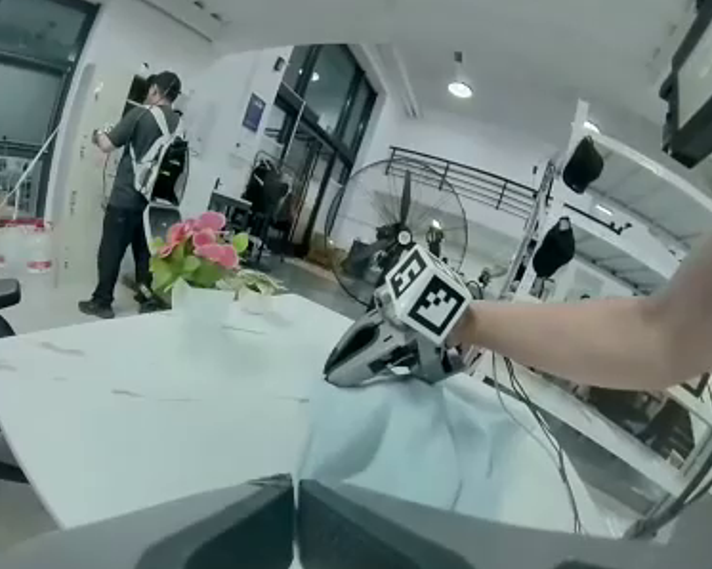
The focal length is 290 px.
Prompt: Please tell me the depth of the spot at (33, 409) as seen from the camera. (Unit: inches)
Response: 4.4 in

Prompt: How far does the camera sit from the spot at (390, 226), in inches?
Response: 61.2 in

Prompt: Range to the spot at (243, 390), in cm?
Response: 26.7 cm

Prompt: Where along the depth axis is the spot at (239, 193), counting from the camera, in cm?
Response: 369.8 cm

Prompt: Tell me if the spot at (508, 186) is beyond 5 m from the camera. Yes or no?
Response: yes

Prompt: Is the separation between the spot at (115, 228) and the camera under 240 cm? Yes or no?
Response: yes

